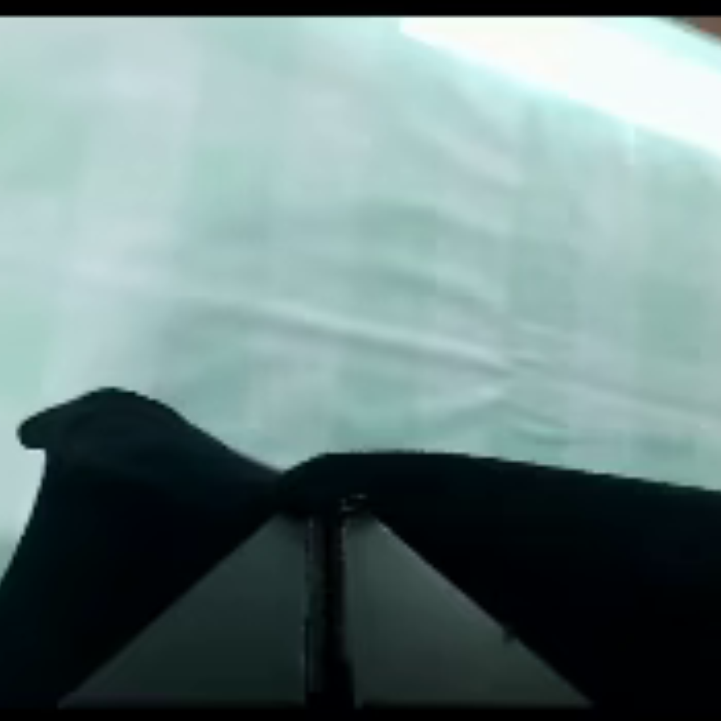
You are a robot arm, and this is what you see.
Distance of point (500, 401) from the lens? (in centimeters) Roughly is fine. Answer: It's 43cm away.
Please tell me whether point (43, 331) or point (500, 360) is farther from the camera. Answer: Point (500, 360) is farther.
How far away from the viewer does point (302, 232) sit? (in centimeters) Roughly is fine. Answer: 40cm from the camera.
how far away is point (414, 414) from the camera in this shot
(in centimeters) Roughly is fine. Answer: I'd estimate 42cm.
